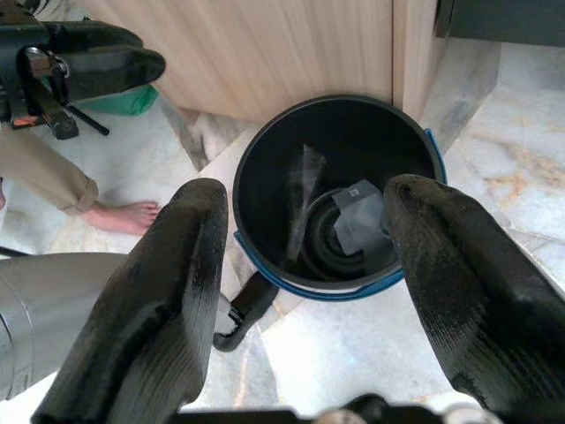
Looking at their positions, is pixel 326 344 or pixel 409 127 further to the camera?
pixel 326 344

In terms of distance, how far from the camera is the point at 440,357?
0.249ft

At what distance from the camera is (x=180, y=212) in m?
0.073

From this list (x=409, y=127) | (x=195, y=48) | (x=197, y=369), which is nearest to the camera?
(x=197, y=369)

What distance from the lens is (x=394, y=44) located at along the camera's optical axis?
16.50 inches

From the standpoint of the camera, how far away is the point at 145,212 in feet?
3.124

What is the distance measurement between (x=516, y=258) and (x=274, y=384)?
28.05 inches

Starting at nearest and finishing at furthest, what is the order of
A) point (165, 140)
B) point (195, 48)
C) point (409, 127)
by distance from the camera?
point (409, 127), point (195, 48), point (165, 140)

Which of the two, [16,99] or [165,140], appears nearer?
[16,99]

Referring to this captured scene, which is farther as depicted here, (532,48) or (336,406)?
(532,48)

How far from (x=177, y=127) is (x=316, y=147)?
0.553m

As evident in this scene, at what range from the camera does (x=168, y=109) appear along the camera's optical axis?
1.054 metres

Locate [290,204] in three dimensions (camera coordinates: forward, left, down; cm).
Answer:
(64.1, -1.7, 0.0)

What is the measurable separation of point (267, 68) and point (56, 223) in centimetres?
88.4

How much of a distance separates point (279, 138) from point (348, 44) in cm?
16.9

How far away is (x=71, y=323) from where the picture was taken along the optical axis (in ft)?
0.941

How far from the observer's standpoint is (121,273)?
2.46 inches

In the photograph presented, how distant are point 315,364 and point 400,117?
472 millimetres

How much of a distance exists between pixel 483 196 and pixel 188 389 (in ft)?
2.480

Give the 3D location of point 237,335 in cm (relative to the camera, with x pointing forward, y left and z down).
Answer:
(63.9, 7.7, 23.6)

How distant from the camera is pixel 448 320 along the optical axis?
0.228 feet

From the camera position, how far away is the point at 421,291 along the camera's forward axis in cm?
8.2

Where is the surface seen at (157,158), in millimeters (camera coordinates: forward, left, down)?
(1010, 350, -131)
